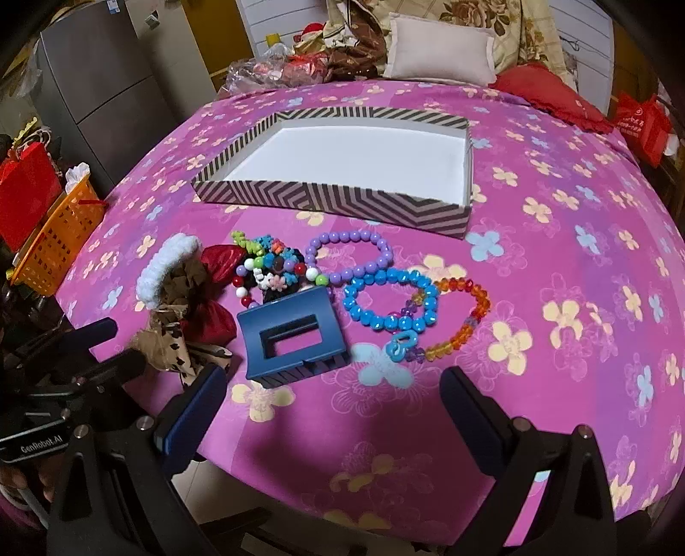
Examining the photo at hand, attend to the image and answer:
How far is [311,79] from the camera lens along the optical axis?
695 mm

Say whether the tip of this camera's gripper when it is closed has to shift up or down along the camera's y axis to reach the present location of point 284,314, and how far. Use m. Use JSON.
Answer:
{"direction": "up", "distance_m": 0.022}

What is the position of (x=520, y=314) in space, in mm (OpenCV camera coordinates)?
(142, 17, 158)

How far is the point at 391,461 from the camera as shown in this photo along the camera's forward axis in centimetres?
12.8

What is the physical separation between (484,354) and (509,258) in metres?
0.094

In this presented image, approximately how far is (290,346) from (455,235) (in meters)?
0.163

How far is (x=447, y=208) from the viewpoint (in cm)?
18.3

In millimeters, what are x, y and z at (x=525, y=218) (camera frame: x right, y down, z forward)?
(199, -76, 205)

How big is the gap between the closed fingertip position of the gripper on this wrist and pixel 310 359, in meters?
0.020

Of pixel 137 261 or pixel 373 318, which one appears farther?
pixel 137 261

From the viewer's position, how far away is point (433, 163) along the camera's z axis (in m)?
0.271

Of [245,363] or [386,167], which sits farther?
[386,167]

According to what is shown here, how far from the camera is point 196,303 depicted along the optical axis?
0.200m

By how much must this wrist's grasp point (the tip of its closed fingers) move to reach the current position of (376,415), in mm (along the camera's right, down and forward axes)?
(27, 39, 17)

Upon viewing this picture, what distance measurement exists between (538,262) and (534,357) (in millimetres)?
91

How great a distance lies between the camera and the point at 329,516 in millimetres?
114

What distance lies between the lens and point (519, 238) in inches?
7.65

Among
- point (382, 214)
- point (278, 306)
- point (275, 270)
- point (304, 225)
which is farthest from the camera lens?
point (304, 225)

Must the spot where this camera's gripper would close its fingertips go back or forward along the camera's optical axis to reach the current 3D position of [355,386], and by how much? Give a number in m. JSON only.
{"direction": "forward", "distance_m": 0.029}

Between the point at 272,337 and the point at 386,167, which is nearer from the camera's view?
the point at 272,337

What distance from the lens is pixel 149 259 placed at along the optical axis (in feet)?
0.921

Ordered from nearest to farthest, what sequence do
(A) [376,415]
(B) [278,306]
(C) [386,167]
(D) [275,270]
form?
(A) [376,415] → (B) [278,306] → (D) [275,270] → (C) [386,167]

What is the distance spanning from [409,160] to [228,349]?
0.286 metres

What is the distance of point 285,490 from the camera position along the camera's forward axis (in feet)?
0.418

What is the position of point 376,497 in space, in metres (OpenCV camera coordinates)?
(0.027, 0.120, 0.117)

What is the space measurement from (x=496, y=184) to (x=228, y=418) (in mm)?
348

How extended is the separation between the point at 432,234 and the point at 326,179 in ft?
0.468
